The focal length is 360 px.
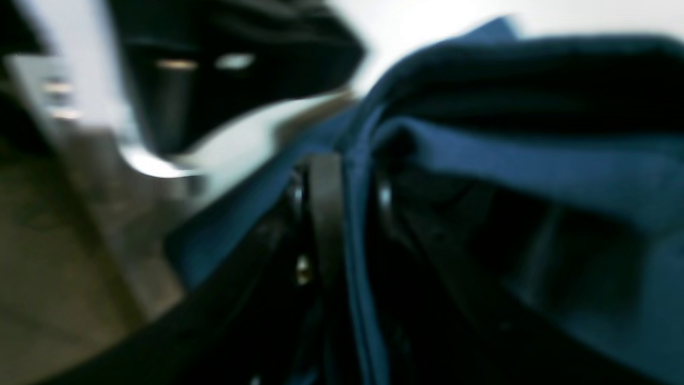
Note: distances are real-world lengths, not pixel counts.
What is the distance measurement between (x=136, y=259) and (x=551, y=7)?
229mm

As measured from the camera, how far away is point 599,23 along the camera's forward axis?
0.174 metres

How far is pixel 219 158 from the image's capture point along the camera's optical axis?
0.167 metres

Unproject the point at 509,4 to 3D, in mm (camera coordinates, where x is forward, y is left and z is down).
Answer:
(177, -83, -92)

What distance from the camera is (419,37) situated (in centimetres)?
17.5

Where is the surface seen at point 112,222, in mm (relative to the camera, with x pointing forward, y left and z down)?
(165, 104, 14)

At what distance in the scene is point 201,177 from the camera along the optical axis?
166 mm

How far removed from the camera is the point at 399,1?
18.0 cm

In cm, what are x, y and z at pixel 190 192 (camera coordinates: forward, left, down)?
(16.5, 6.9, 0.0)

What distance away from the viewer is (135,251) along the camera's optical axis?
0.528 ft

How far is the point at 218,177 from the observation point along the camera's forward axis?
165 mm

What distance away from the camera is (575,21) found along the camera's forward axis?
0.174 m

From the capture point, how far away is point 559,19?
17.5 cm
